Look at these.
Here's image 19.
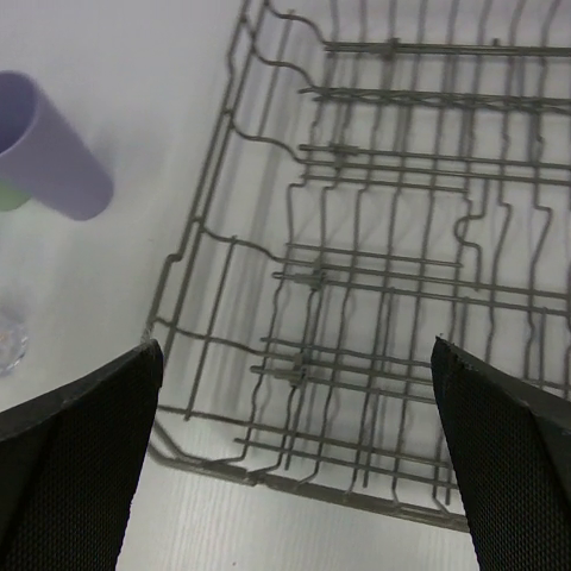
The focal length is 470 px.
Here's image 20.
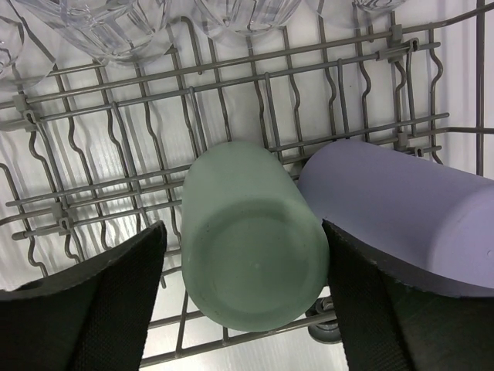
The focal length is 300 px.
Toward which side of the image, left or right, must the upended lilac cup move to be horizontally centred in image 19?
right

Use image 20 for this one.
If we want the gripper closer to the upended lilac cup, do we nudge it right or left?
right

